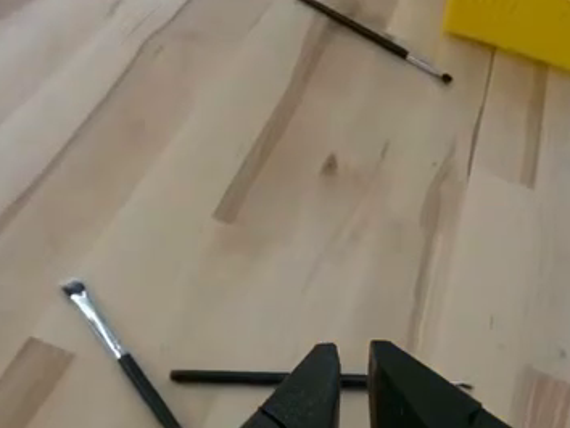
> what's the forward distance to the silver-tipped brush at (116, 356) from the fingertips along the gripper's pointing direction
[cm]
The fingertips would draw even with the silver-tipped brush at (116, 356) after a forward move of 10.4 cm.
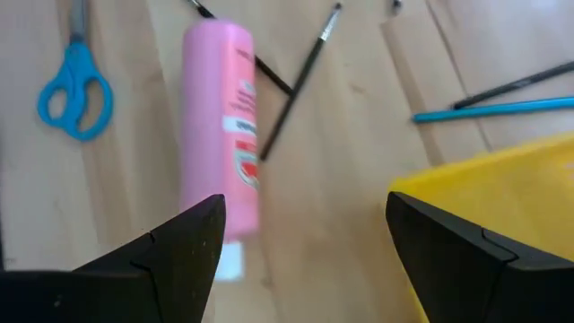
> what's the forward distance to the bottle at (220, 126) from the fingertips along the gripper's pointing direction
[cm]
The fingertips would draw even with the bottle at (220, 126) after a forward move of 7.7 cm.
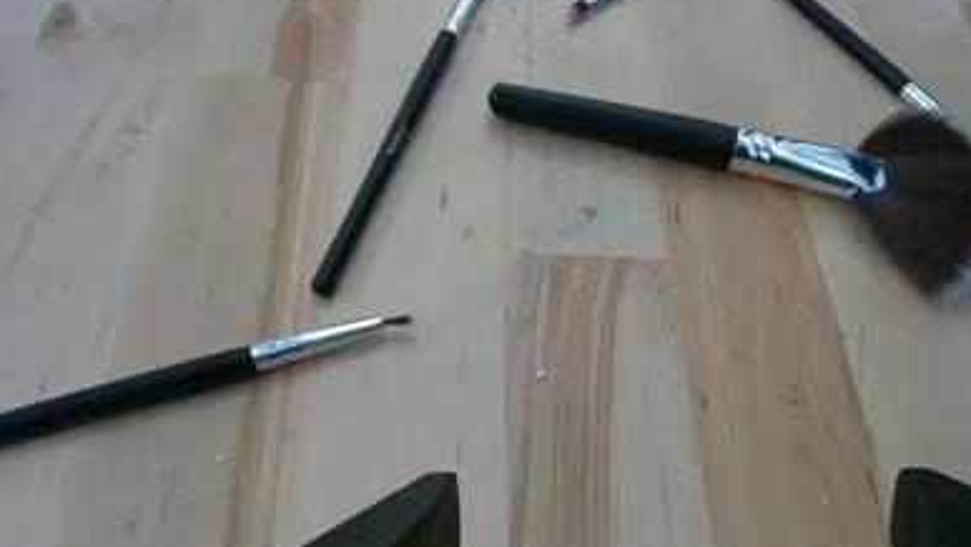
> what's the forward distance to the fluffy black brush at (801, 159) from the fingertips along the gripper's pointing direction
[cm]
The fingertips would draw even with the fluffy black brush at (801, 159) after a forward move of 13.6 cm.
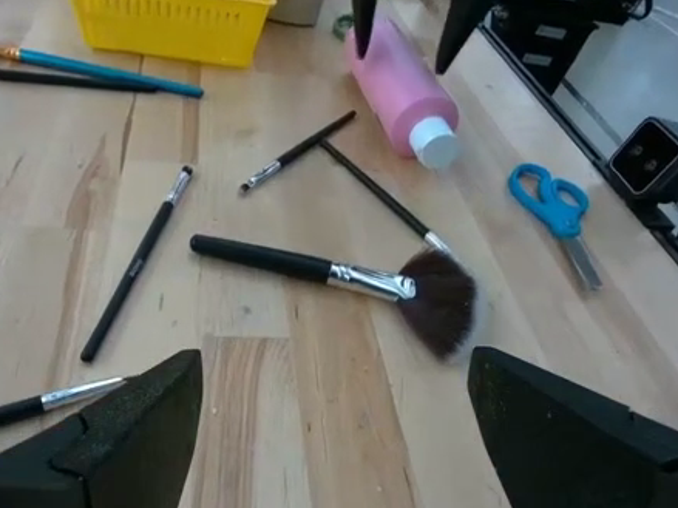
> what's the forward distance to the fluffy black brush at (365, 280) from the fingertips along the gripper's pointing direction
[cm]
The fingertips would draw even with the fluffy black brush at (365, 280) after a forward move of 13.6 cm.
